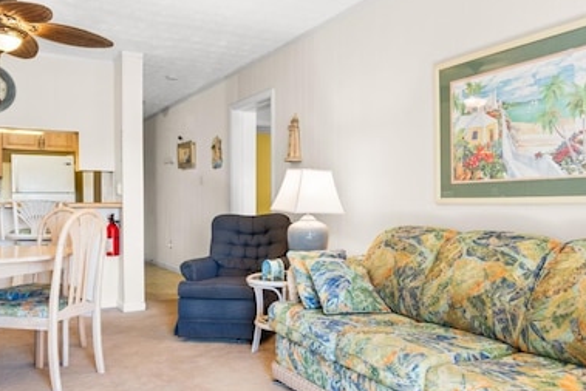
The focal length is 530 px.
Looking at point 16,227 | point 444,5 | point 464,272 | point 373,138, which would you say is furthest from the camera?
point 16,227

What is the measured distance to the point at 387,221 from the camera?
12.1ft

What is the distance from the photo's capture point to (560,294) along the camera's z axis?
6.85ft

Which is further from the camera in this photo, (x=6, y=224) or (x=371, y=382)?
(x=6, y=224)

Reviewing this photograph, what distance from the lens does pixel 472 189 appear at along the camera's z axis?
300cm

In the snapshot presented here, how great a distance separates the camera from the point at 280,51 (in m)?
5.07

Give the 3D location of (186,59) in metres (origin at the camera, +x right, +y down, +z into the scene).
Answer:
(-1.09, -1.40, 5.53)

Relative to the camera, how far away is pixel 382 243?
3209mm

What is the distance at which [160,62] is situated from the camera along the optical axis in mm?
5666

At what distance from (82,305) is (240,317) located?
1109 millimetres

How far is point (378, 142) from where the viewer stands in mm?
3764

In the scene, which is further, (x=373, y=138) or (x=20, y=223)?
(x=20, y=223)

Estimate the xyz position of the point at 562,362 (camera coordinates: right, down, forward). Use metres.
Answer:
(1.02, 0.63, 1.99)

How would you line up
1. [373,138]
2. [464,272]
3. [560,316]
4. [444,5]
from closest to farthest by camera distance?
[560,316], [464,272], [444,5], [373,138]

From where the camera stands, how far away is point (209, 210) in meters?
6.68

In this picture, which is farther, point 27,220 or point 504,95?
point 27,220

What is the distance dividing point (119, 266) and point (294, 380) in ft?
9.94

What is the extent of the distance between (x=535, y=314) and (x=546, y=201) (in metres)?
0.70

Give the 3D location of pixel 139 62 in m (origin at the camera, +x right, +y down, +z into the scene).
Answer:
(-1.51, -1.31, 5.34)

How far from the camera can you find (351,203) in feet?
13.3

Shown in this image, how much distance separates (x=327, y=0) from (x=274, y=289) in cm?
212

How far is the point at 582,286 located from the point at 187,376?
2.25 meters

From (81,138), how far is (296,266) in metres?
3.46
